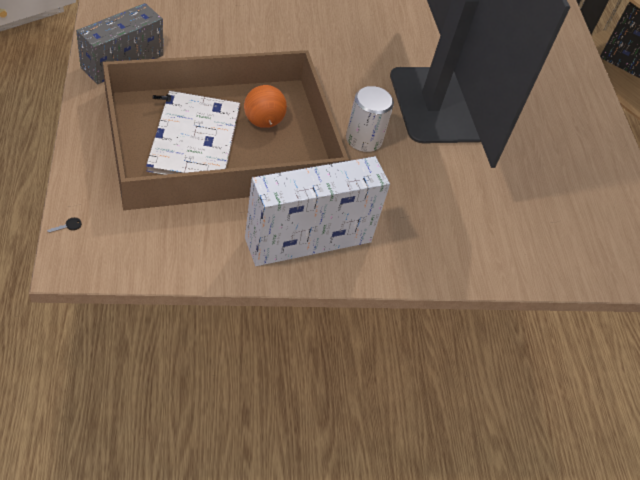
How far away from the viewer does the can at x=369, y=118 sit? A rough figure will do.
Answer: Approximately 1.5m
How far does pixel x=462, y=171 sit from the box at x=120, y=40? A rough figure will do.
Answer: Approximately 0.7m
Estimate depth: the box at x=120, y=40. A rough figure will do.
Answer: Approximately 1.5m
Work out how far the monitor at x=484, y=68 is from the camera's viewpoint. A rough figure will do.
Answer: Approximately 1.4m
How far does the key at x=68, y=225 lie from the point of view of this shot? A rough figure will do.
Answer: Approximately 1.4m
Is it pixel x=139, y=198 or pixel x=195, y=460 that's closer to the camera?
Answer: Pixel x=139, y=198
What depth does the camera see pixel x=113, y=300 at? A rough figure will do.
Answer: Approximately 1.3m
